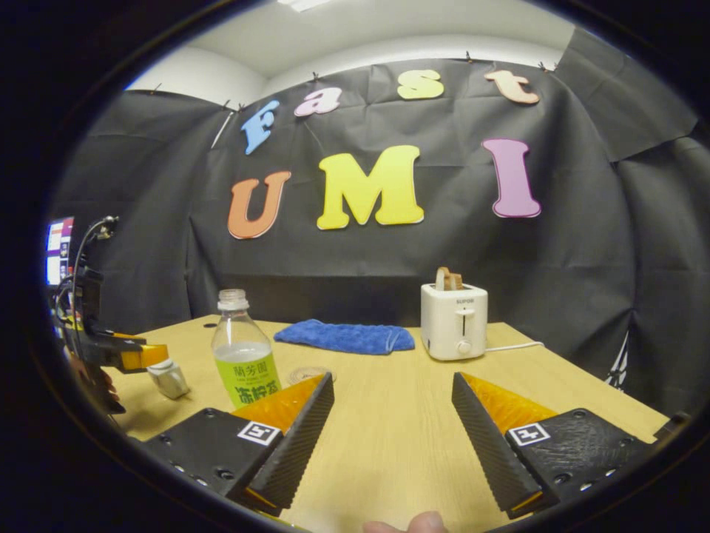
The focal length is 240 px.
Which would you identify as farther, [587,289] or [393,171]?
[393,171]

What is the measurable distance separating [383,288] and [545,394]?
21.33 inches

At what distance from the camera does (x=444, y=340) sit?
0.42 m

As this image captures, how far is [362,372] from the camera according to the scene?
1.376 ft

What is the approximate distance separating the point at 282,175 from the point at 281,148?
0.658ft

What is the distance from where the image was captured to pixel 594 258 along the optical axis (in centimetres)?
42.3

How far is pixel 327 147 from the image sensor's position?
846 millimetres

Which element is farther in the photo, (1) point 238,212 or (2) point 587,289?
(1) point 238,212

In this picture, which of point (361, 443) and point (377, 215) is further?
point (377, 215)

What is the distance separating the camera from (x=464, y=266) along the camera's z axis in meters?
0.62

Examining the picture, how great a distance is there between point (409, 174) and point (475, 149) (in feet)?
0.81

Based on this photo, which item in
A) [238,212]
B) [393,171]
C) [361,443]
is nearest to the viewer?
[361,443]

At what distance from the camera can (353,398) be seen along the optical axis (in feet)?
1.06

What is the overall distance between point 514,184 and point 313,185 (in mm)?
689

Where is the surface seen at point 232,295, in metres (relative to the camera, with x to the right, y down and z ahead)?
(-0.118, 0.029, 0.203)

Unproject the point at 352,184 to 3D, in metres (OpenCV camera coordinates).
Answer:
(-0.017, -0.318, 0.774)

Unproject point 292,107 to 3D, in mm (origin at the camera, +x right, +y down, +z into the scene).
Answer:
(-395, -975, 992)

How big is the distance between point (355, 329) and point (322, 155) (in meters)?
0.74

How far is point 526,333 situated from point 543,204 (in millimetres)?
448

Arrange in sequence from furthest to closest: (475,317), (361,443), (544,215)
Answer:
1. (544,215)
2. (475,317)
3. (361,443)

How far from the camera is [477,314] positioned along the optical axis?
1.314 ft

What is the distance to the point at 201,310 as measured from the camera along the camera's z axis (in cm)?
97.9

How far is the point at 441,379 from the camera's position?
1.170ft
